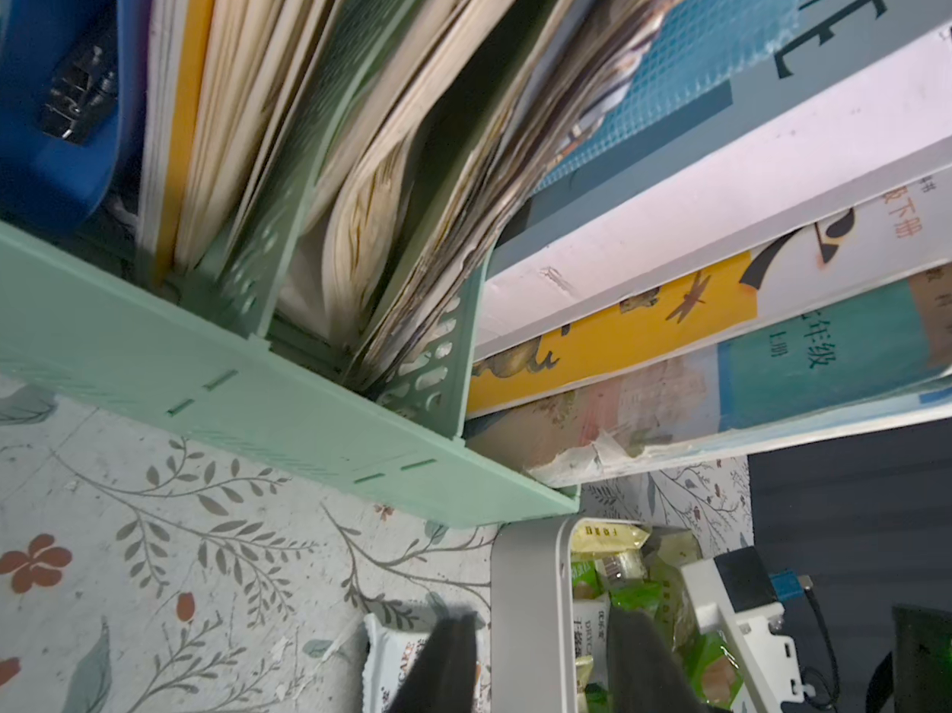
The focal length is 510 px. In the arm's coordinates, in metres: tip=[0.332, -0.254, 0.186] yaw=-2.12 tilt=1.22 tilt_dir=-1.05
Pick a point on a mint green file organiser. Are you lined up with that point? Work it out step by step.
Mint green file organiser: at (214, 383)
Where the gripper would land, going straight down: (169, 643)
Offset right in the image ≈ -0.030 m, after correcting for the viewing angle (in raw pixels, the point is right of the landing spot)
Offset up in the image ≈ 0.070 m
Image right, in the arm's axes = (cos(yaw), sin(yaw)) = (cos(-2.12), sin(-2.12)) = (-0.522, -0.853)
Image up, in the arm's axes = (-sin(yaw), cos(yaw)) = (0.853, -0.522)
Move = offset right × image right + offset up × image up = -0.030 × (-0.522, -0.853) + 0.070 × (0.853, -0.522) = (0.075, -0.011) m
Goal = tip + move = (0.332, -0.254) + (0.075, -0.011) = (0.407, -0.265) m
Length of the move = √(0.075² + (-0.011)²) = 0.076 m
Lined up (within 0.02 m)? 0.076 ≥ 0.02, so no
